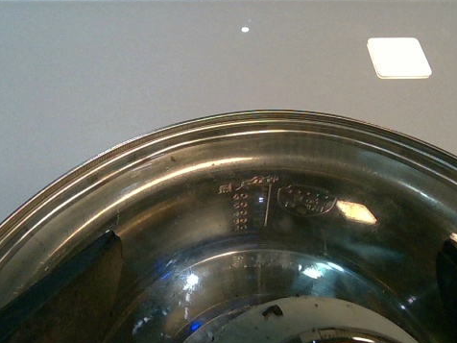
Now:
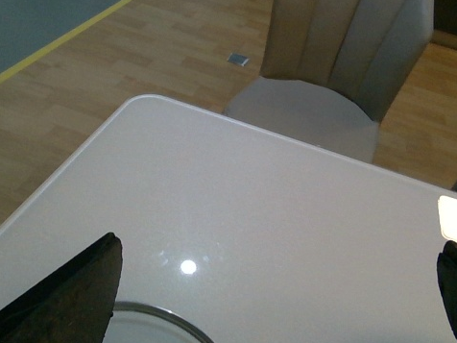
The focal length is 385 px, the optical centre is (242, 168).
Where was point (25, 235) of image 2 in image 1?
out of view
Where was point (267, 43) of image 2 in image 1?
out of view
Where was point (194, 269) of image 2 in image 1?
out of view
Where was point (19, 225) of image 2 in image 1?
out of view
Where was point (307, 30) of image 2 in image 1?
out of view
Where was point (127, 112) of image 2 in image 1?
out of view
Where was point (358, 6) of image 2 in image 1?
out of view
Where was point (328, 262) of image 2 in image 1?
[65, 130]
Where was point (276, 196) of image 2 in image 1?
[2, 74]
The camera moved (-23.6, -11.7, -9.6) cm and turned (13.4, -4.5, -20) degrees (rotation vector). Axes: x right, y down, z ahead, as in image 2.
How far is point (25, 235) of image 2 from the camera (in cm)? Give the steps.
In image 1: out of view, so can't triangulate
Estimated depth ≈ 42.2 cm
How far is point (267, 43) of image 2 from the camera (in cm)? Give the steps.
In image 1: out of view, so can't triangulate
Estimated depth ≈ 127.7 cm
